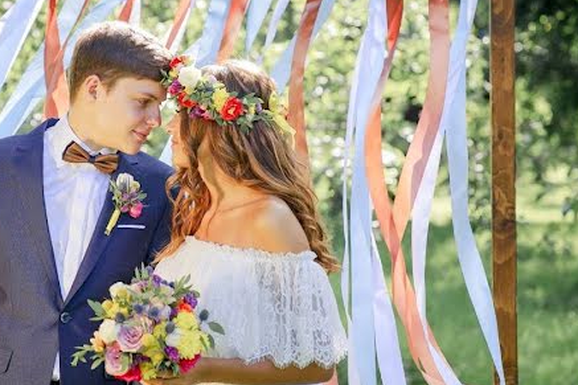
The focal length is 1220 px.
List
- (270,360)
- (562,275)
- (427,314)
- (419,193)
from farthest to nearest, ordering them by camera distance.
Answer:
(562,275) > (427,314) > (419,193) > (270,360)

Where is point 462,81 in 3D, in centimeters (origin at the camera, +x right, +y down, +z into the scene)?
(58, -37, 408)

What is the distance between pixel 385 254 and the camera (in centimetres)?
1059

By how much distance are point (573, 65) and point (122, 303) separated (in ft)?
40.5

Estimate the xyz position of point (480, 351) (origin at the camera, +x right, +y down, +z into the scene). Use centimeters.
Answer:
(134, 111, 867)

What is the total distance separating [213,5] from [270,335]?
5.71 feet

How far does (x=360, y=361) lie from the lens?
3826 mm

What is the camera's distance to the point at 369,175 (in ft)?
13.0

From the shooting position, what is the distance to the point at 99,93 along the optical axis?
3.11 metres

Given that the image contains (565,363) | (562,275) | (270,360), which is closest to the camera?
(270,360)

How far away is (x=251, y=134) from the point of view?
3094mm

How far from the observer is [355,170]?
3.95m

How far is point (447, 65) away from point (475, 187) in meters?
5.43

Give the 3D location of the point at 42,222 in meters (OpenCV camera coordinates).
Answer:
(-0.62, 0.08, 3.06)

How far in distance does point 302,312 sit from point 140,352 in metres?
0.51

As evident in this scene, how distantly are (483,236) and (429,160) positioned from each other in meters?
6.50

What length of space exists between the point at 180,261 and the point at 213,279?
0.48ft

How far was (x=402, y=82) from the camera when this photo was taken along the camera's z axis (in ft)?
25.2

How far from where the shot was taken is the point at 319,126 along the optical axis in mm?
7532

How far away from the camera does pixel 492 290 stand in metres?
4.12

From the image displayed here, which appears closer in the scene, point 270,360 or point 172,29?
point 270,360

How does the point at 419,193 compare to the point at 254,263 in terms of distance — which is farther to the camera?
the point at 419,193

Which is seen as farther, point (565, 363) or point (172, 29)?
point (565, 363)
